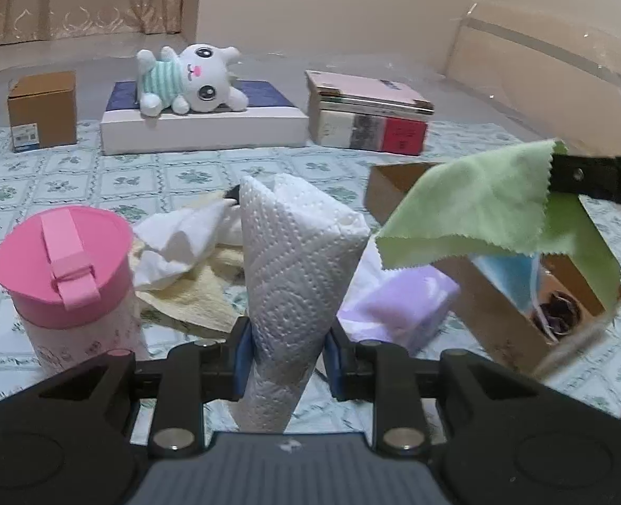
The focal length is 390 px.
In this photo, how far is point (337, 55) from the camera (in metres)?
1.501

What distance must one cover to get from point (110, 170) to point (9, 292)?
40.5 cm

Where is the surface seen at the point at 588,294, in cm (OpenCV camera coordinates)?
(37.3, 6.1, 43.1)

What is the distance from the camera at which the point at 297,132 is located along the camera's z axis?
66.6 cm

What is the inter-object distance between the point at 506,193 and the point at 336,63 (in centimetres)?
141.9

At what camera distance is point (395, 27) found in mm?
1505

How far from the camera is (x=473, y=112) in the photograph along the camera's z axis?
1229mm

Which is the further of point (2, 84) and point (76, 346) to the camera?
point (2, 84)

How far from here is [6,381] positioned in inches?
9.34

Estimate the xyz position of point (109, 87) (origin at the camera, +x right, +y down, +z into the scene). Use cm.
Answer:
(-50.2, -41.0, 83.5)

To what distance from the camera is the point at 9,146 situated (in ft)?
1.750

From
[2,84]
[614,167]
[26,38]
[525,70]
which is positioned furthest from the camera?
[26,38]

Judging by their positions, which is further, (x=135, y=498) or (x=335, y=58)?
(x=335, y=58)

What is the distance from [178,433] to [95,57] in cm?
164.8

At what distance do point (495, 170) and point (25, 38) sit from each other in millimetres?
2305

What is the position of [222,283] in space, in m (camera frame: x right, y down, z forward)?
(-0.086, 0.031, 0.379)

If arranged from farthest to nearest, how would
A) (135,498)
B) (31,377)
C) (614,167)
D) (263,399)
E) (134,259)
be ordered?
(134,259), (31,377), (263,399), (614,167), (135,498)

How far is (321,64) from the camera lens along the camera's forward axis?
1.357m

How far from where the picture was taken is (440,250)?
21.2 cm

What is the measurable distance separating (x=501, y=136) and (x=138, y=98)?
97.7 cm

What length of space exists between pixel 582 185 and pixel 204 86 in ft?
1.890

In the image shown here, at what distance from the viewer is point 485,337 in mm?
361

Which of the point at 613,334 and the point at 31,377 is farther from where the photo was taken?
the point at 613,334
